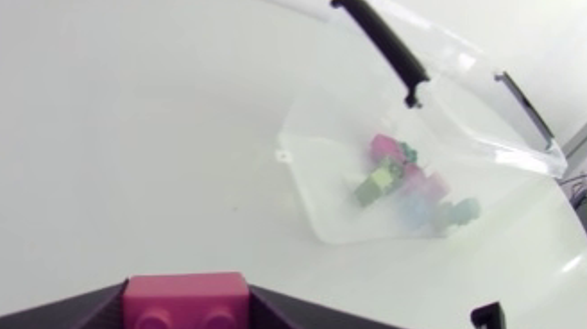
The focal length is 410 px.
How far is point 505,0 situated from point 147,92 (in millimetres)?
847

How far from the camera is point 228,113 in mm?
421

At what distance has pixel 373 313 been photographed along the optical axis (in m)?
0.348

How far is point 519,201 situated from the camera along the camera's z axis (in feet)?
2.374

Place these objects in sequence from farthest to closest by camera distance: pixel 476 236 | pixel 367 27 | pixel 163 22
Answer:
pixel 476 236 → pixel 163 22 → pixel 367 27

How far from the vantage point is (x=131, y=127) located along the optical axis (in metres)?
0.341

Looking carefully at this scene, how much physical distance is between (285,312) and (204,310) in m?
0.025

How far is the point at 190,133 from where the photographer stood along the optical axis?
0.373 m

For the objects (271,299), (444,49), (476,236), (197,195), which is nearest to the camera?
(271,299)

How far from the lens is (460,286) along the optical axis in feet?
1.458

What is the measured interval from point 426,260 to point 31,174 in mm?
408

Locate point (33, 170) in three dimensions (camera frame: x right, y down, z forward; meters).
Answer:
(-0.195, 0.003, 0.262)

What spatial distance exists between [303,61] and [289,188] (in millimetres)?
259

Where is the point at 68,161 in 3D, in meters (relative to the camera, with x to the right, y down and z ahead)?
(-0.175, -0.004, 0.284)

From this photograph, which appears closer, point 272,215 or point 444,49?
point 272,215

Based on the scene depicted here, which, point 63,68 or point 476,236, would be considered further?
point 476,236

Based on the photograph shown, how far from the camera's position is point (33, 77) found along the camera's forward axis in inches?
12.51

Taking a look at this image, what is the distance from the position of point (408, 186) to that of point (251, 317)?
0.831 feet

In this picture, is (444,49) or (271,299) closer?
(271,299)

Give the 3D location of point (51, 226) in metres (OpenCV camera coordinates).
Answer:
(-0.167, 0.043, 0.243)

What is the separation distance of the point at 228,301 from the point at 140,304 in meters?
0.021

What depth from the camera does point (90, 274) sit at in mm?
238

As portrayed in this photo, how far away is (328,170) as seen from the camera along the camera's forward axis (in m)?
0.443
